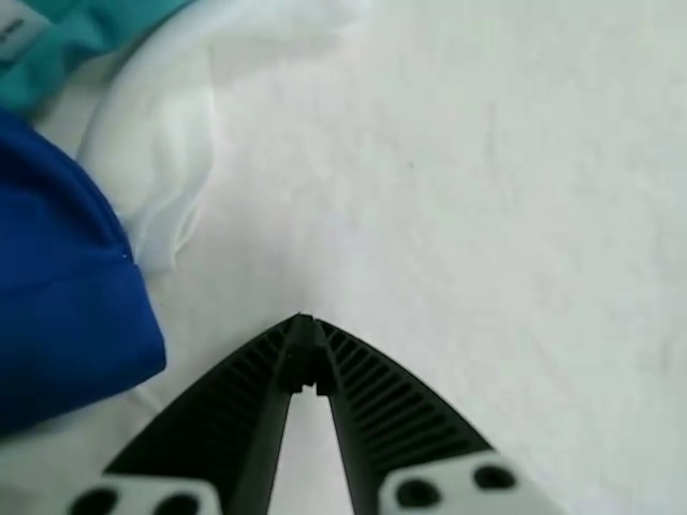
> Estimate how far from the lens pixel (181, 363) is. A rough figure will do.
approx. 15cm
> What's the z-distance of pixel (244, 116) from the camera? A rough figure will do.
approx. 14cm
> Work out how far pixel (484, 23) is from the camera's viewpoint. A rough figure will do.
approx. 14cm
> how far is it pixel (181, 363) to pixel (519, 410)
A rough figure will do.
approx. 10cm
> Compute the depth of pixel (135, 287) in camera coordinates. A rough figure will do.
approx. 12cm
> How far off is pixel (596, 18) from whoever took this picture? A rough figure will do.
approx. 14cm
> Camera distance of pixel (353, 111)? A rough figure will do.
approx. 14cm
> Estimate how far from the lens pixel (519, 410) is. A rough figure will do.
approx. 15cm
